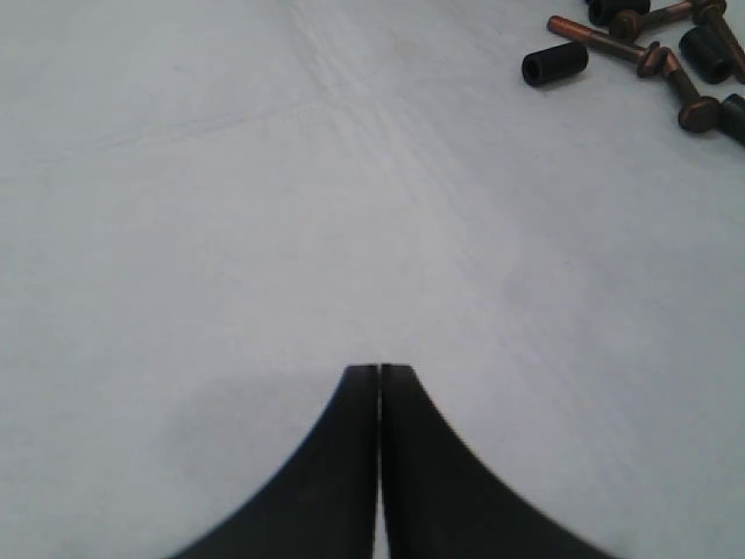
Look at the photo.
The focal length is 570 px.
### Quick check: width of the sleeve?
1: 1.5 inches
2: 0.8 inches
2

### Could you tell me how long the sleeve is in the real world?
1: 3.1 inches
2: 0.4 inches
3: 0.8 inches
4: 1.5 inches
4

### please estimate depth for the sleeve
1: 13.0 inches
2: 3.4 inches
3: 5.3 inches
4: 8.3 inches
1

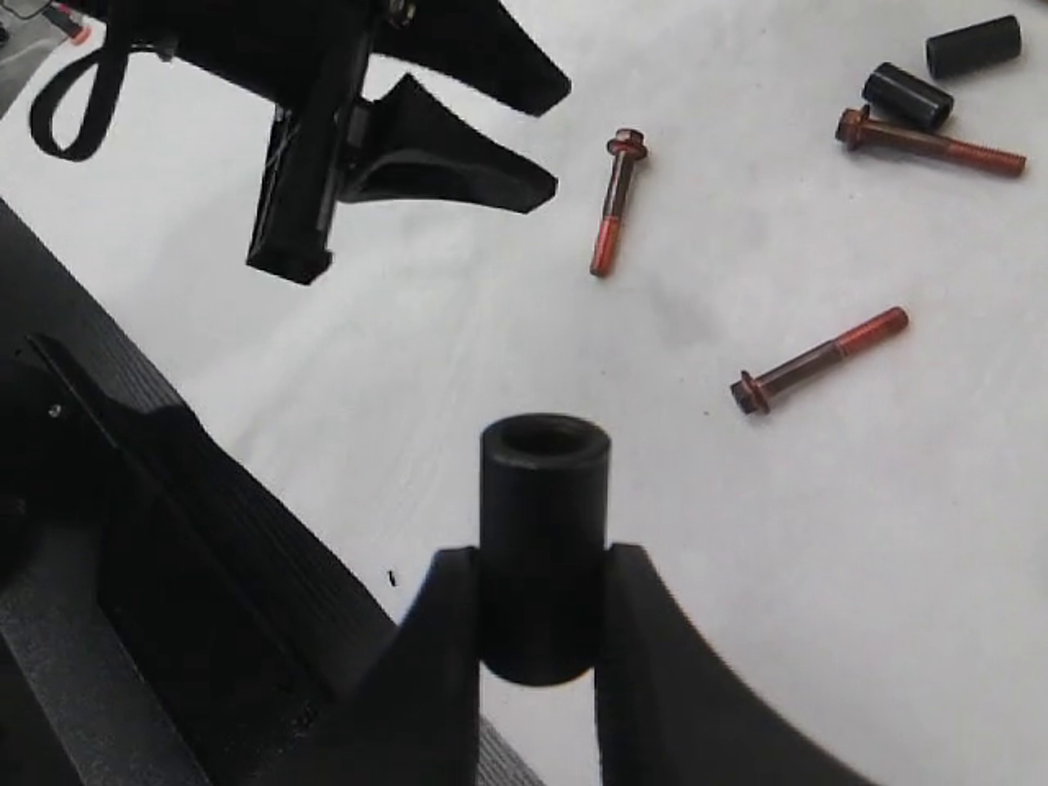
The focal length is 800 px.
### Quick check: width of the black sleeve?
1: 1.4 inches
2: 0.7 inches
2

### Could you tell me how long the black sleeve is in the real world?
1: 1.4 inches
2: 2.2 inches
1

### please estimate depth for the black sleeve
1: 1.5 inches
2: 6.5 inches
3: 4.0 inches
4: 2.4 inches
3

